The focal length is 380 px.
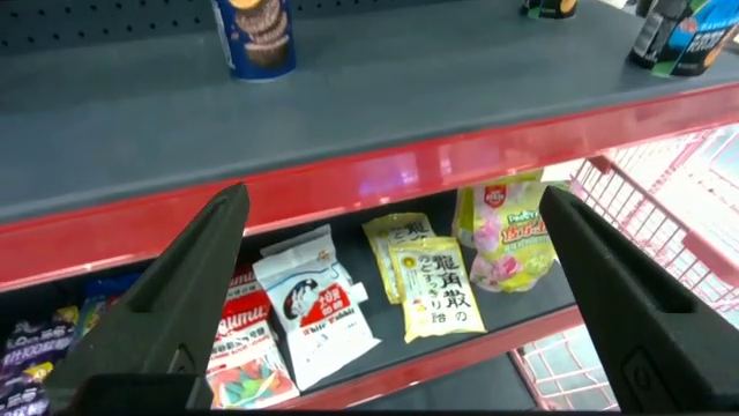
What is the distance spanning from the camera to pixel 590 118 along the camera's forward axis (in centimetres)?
31.7

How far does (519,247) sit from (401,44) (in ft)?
1.234

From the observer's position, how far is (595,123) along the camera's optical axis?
0.321 m

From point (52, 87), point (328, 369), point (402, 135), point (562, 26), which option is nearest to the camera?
point (402, 135)

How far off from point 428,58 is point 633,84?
0.616 ft

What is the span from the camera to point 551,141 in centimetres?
31.5

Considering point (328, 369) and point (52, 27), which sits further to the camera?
point (328, 369)

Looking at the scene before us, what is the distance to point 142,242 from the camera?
0.254 meters

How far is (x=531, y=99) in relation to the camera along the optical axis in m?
0.319

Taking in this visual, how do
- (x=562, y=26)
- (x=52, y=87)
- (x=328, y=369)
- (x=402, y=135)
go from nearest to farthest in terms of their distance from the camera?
1. (x=402, y=135)
2. (x=52, y=87)
3. (x=562, y=26)
4. (x=328, y=369)

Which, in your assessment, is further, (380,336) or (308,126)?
(380,336)

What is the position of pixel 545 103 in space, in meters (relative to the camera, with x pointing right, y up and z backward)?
(0.147, 0.093, -0.314)

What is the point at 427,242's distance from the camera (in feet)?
2.360

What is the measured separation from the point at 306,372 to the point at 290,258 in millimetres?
187

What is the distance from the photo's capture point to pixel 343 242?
2.457ft

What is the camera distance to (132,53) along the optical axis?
0.425 m

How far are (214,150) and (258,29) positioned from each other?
124 millimetres

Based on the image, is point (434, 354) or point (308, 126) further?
point (434, 354)

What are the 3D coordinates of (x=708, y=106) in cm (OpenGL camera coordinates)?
(32.0, 10.2, -35.6)

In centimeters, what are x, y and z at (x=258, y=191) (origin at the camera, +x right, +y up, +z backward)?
(-7.6, 1.6, -26.1)

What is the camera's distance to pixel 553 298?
2.183 feet

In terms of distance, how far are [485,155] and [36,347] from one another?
2.370 ft

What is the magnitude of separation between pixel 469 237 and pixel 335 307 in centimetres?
28.6
